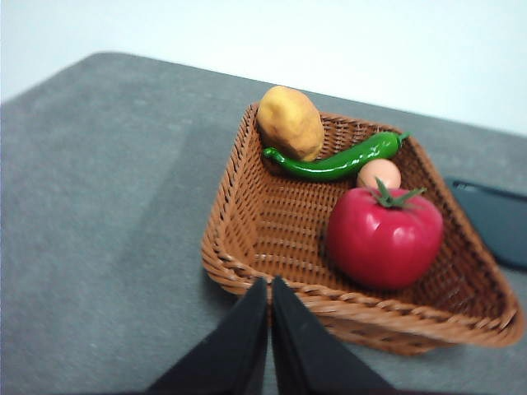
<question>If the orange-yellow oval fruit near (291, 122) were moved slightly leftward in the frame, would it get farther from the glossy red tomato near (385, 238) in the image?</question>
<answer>yes</answer>
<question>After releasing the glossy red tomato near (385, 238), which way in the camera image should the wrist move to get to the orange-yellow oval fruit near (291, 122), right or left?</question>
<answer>left</answer>
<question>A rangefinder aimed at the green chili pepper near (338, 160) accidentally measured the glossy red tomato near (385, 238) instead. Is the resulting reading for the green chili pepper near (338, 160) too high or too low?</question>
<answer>too low</answer>
